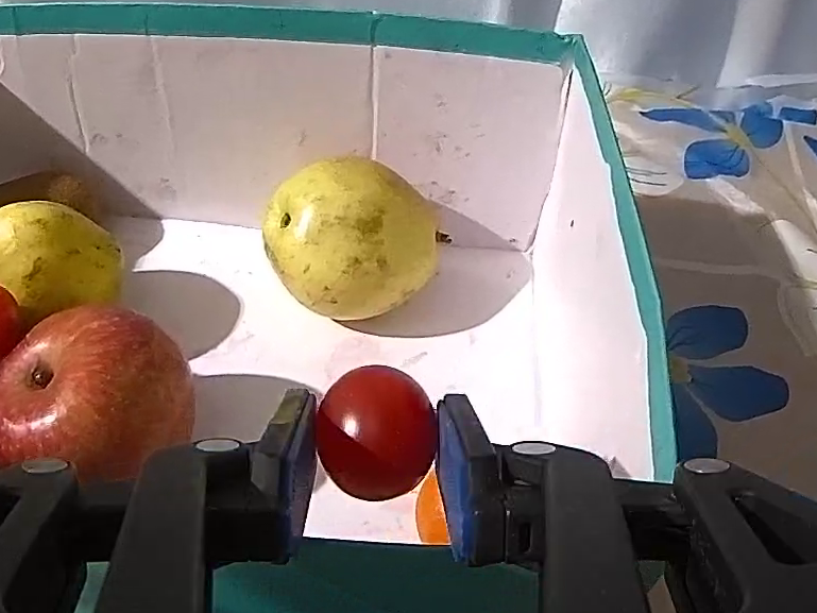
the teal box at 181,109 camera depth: 32.2 centimeters
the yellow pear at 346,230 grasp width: 6.3 centimeters
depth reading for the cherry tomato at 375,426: 13.2 centimeters
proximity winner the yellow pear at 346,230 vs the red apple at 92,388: The red apple
